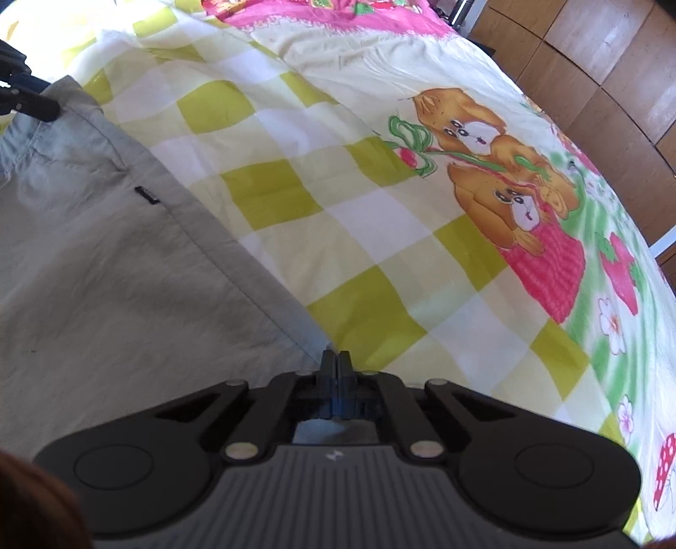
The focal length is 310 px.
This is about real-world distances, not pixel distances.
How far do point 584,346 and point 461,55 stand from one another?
736 millimetres

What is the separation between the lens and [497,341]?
19.1 centimetres

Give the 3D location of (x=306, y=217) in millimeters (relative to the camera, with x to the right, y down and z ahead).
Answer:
(-18, -44, 205)

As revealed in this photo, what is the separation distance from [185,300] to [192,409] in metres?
0.095

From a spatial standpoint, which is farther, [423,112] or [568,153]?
[568,153]

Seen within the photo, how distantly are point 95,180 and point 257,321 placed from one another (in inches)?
6.36

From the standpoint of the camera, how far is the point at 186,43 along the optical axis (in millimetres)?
253

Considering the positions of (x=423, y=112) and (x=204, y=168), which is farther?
(x=423, y=112)

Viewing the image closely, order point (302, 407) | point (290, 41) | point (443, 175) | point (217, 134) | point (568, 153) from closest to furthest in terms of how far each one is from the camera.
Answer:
point (302, 407) < point (217, 134) < point (443, 175) < point (290, 41) < point (568, 153)

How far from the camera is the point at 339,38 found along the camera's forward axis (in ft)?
1.290

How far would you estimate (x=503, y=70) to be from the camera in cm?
136.8

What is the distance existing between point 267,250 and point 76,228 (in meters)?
0.131

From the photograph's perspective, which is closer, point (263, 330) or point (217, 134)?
point (263, 330)

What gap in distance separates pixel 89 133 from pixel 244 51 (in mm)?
194

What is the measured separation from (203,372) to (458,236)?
20.2cm

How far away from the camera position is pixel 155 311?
0.144m

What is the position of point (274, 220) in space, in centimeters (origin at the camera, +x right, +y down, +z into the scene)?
(-3.8, -4.0, 19.6)

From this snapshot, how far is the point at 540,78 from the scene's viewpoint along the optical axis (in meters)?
1.223

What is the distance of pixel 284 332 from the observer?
6.34 inches

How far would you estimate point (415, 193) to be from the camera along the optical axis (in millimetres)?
248

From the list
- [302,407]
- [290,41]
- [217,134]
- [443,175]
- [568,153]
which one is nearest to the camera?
[302,407]

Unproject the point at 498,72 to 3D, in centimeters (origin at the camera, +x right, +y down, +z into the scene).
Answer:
(45.4, -57.8, 63.1)

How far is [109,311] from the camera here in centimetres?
13.4
